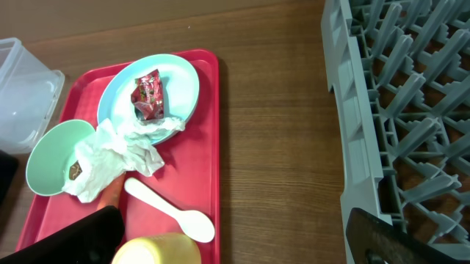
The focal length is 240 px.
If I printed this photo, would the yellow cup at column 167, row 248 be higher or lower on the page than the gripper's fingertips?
lower
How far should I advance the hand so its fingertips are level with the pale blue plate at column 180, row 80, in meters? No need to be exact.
0.34
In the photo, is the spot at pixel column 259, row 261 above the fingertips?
no
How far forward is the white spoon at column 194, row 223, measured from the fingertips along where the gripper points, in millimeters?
151
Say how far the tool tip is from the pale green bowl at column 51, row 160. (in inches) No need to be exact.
16
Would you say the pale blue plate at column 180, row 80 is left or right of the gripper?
left
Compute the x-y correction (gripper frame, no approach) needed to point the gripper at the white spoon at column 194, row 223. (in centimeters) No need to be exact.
5 to the left, 16 down
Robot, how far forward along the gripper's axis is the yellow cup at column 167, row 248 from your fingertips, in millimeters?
94
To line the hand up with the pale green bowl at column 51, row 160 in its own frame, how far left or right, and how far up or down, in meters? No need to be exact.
0.29 to the left, 0.13 down
